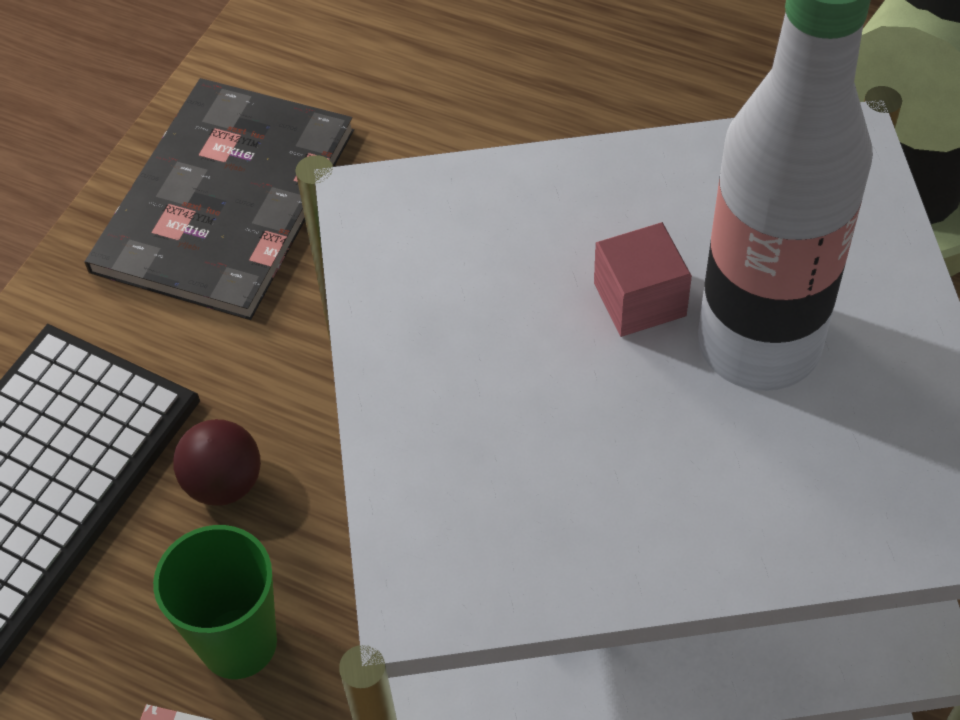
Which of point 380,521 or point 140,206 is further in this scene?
point 140,206

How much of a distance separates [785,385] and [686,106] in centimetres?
53.7

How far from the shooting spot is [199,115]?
4.027 ft

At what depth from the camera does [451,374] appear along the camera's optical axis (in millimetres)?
754

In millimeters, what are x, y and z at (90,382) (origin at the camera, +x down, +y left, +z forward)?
(16, 269, 1089)

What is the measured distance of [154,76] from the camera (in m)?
2.20

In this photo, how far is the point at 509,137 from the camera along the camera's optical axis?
48.18 inches

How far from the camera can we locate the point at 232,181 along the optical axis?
1.19 m

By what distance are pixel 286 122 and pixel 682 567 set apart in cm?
64.1

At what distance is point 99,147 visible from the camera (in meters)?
2.13

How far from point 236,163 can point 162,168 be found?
0.185ft

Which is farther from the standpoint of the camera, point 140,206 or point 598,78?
point 598,78

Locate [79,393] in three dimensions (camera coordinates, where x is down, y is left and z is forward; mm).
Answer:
(23, 276, 1084)

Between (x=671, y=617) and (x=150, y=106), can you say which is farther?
(x=150, y=106)

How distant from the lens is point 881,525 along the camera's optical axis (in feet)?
2.30

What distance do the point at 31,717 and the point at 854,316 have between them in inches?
21.98

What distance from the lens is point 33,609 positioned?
1.00m
